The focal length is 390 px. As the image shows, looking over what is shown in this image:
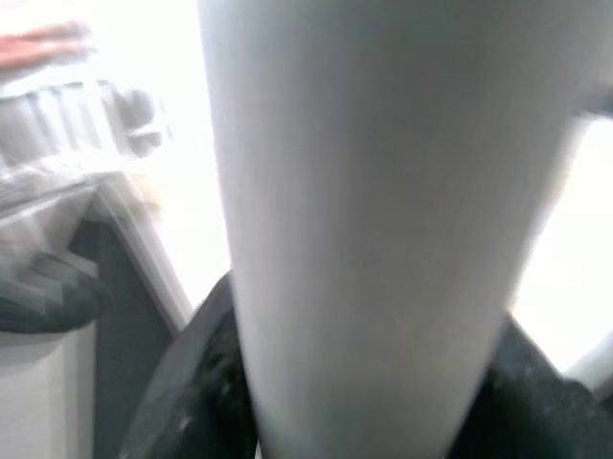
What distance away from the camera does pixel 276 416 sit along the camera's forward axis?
5.9 centimetres

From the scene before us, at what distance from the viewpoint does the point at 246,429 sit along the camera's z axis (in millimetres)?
61

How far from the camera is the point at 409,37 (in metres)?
0.040

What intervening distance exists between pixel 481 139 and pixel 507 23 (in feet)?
0.039

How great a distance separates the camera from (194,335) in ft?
0.212

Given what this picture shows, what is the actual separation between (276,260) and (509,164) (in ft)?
0.108

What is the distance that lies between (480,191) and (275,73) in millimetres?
29

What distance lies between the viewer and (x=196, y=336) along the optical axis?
64mm

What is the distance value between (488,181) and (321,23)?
2.7 cm

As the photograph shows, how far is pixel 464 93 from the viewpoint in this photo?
1.68 inches

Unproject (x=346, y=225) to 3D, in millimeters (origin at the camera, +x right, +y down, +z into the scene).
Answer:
(5, 0, 51)

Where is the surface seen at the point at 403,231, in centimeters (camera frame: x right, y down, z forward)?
(1.2, 0.1, 5.0)

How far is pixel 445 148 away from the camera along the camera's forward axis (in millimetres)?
45

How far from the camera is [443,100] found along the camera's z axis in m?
0.043

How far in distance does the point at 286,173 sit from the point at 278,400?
0.110 ft

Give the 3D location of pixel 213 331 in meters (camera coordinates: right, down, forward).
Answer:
(-0.015, 0.017, 0.063)

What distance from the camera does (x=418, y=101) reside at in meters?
0.043
